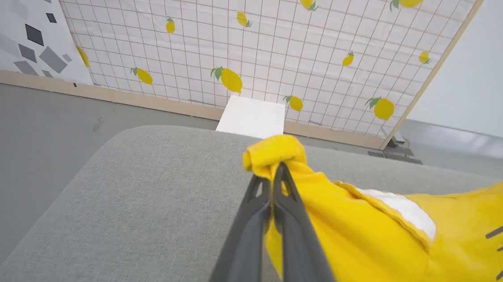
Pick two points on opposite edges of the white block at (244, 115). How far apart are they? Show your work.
Real span ≈ 22.3 cm
Edge pixels: (223, 112), (283, 123)
Span in pixels = √((283 - 223)² + (123 - 112)²) = 61 px
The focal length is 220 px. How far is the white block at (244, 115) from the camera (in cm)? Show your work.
Distance from the camera = focal length · real span / span in pixels = 220 · 22.3 / 61 = 80.4 cm
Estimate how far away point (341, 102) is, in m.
0.852
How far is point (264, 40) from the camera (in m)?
0.723
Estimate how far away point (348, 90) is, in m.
0.811
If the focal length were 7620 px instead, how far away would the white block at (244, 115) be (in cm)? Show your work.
Distance from the camera = focal length · real span / span in pixels = 7620 · 22.3 / 61 = 2785.7 cm
